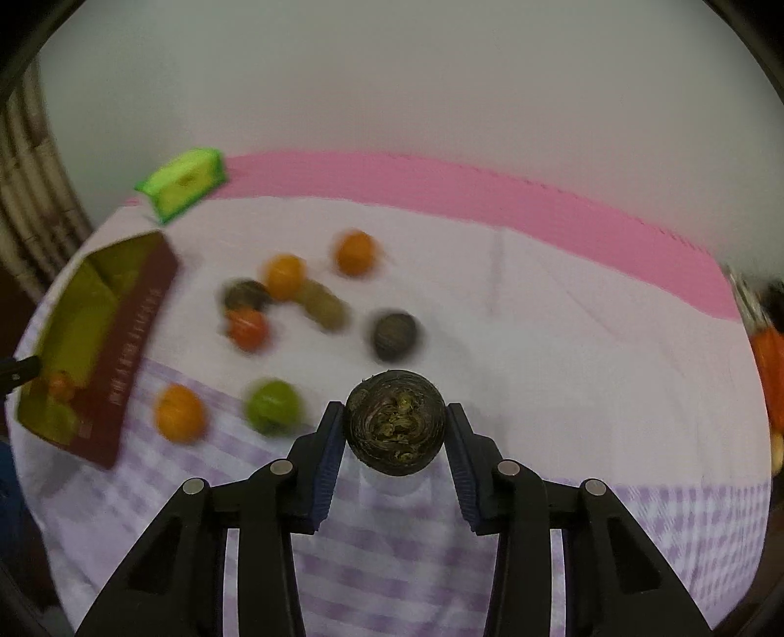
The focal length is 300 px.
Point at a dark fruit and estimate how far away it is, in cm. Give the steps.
Position in the image: (396, 424)
Edge pixels: (345, 423), (445, 423)
Size in the image = 445 - 345 = 100 px
Real size: about 3.6 cm
Depth = focal length * real size / size in the image = 300 * 3.6 / 100 = 10.8 cm
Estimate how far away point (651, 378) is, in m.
0.201
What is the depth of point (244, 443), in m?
0.173
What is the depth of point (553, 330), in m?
0.228
